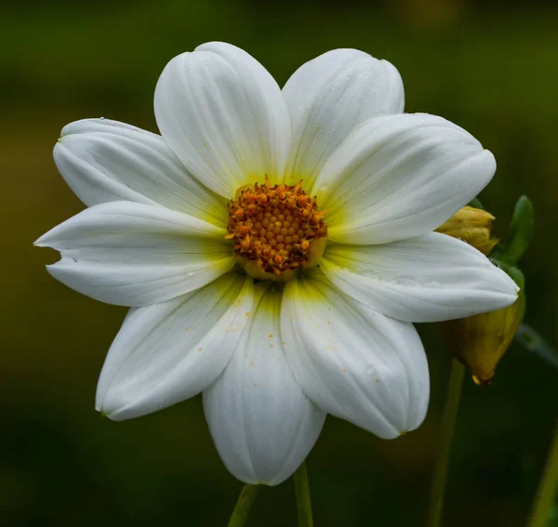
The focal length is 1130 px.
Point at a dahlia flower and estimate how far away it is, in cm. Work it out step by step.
Position in the image: (274, 251)
Edges: (47, 232), (516, 288)
Size in pixels = sqrt((516 - 47)^2 + (288 - 232)^2) = 472 px
Real size: about 8.6 cm
Depth = focal length * real size / size in pixels = 1130 * 8.6 / 472 = 20.6 cm
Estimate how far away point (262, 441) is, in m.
0.193
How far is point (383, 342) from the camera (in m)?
0.199
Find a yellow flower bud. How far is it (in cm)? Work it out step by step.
Position in the image: (483, 327)
Edges: (470, 206), (486, 383)
Size in pixels = sqrt((486 - 470)^2 + (383 - 206)^2) = 178 px
Real size: about 3.4 cm
Depth = focal length * real size / size in pixels = 1130 * 3.4 / 178 = 21.6 cm
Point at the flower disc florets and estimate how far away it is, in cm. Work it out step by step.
Position in the image: (276, 230)
Edges: (237, 193), (313, 265)
Size in pixels = sqrt((313 - 237)^2 + (265 - 193)^2) = 105 px
Real size: about 2.0 cm
Depth = focal length * real size / size in pixels = 1130 * 2.0 / 105 = 21.5 cm
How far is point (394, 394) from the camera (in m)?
0.193
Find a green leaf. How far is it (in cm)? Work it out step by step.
Position in the image: (519, 231)
Edges: (510, 263), (528, 198)
Size in pixels = sqrt((528 - 510)^2 + (263 - 198)^2) = 67 px
Real size: about 1.4 cm
Depth = focal length * real size / size in pixels = 1130 * 1.4 / 67 = 23.6 cm
